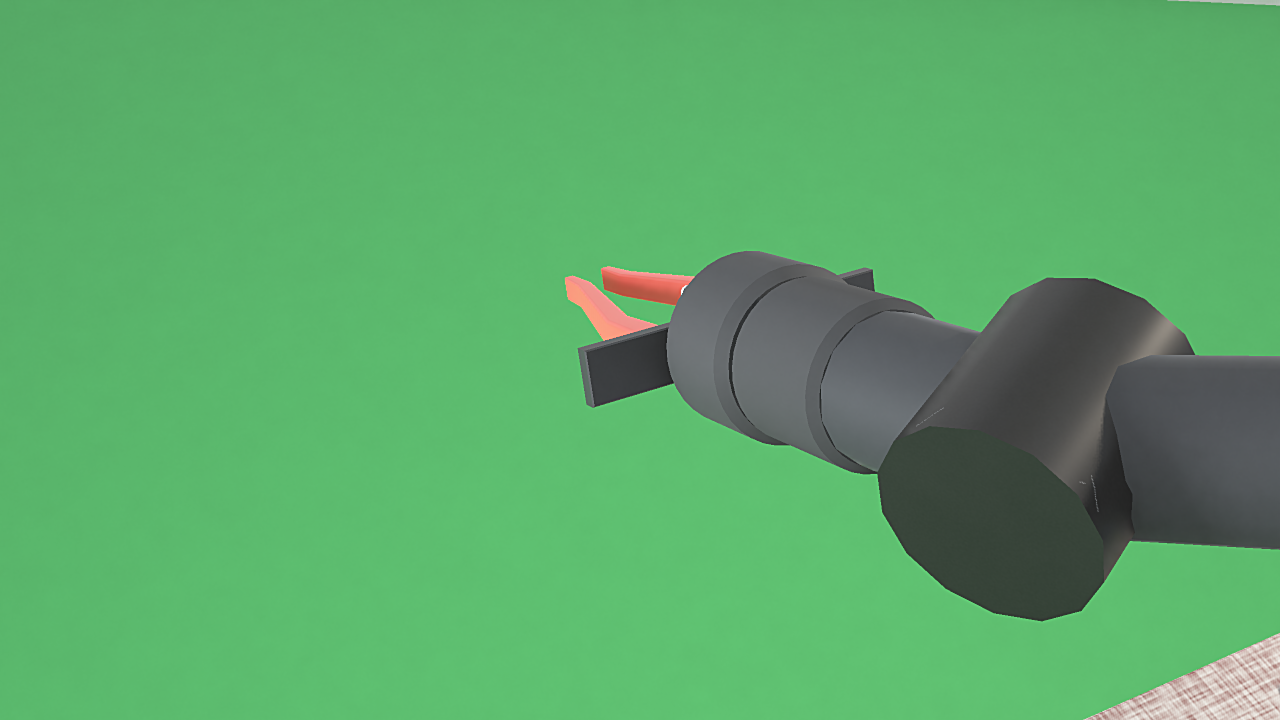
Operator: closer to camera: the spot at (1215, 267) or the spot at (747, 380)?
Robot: spot at (747, 380)
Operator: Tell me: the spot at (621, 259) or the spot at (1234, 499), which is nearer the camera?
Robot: spot at (1234, 499)
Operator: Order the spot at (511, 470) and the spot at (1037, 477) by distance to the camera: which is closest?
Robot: spot at (1037, 477)
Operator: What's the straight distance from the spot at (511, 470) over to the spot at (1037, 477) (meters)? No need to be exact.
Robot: 2.0
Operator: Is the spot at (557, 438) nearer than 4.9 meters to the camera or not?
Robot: Yes
